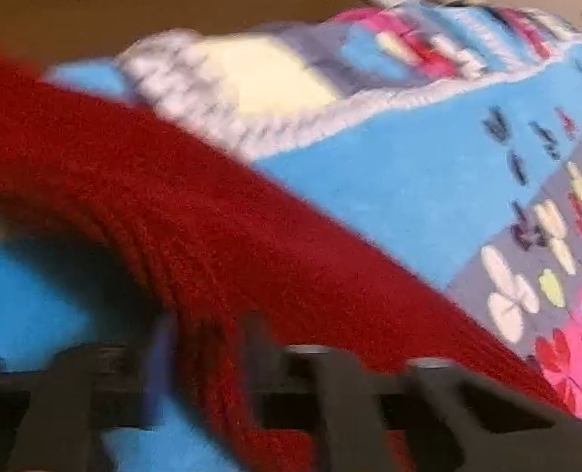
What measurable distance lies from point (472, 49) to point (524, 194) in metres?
0.188

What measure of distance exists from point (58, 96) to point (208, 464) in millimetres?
146

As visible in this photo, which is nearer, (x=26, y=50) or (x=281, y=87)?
(x=281, y=87)

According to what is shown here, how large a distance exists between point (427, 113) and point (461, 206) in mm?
77

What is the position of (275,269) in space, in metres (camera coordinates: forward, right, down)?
(0.202, -0.005, 0.012)

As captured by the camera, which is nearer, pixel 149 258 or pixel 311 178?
pixel 149 258

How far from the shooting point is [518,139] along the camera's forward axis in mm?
516

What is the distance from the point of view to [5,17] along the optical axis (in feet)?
2.677

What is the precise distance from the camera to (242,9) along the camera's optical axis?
121.6 cm

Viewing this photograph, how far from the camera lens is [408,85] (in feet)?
1.329

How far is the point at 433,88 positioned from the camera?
43.2 centimetres

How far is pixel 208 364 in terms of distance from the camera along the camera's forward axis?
176 mm

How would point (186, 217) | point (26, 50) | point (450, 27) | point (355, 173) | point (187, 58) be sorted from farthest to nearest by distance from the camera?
point (26, 50) > point (450, 27) > point (355, 173) > point (187, 58) > point (186, 217)

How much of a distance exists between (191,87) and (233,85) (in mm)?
27

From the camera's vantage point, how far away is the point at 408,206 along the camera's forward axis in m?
0.332

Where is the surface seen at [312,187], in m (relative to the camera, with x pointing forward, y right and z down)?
(0.282, 0.011, -0.024)

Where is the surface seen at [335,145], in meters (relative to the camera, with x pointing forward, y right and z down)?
(0.311, 0.025, -0.050)

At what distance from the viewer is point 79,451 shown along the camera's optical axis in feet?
0.217

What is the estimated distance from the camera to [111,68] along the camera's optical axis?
0.247 metres

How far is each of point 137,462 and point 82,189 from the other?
90mm

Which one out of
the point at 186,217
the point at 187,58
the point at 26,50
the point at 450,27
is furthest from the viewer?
the point at 26,50

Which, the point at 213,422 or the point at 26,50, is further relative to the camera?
the point at 26,50

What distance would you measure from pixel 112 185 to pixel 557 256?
0.410 m
